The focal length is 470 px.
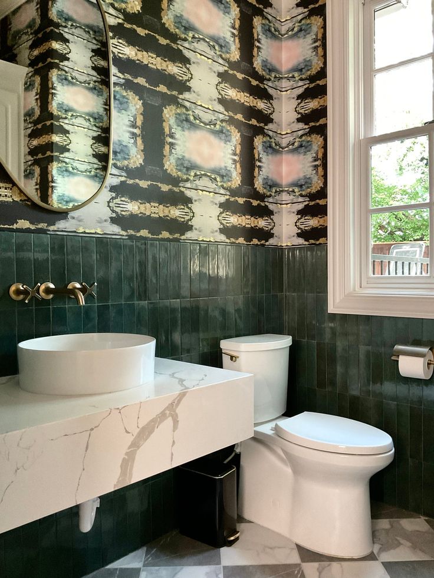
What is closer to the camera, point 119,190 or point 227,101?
point 119,190

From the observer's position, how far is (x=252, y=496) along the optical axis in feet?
6.96

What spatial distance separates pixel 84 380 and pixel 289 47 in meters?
2.14

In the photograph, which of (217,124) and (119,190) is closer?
(119,190)

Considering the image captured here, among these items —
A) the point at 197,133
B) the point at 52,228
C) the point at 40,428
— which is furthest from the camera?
the point at 197,133

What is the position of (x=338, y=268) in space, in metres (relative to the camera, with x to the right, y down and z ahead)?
(0.60, -0.10, 2.33)

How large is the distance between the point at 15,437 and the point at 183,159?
142cm

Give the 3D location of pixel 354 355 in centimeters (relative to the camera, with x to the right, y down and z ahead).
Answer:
(66, 32, 229)

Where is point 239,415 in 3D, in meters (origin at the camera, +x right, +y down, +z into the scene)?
(0.07, 0.39, 1.46)

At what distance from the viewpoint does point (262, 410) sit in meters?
2.16

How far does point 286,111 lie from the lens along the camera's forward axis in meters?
2.56

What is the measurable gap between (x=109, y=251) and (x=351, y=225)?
3.90 ft

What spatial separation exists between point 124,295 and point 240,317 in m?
0.71

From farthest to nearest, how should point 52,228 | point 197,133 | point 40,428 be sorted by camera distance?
point 197,133 → point 52,228 → point 40,428

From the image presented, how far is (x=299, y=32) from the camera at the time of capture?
2490 mm

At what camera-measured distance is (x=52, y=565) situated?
5.24 ft

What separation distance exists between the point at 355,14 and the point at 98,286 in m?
1.81

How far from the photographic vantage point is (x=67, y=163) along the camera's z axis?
1.65m

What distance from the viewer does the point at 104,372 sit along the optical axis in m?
1.28

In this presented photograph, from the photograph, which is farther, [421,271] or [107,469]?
[421,271]

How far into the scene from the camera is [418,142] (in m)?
2.17

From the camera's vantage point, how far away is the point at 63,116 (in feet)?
5.33

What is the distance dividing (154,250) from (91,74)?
684 mm
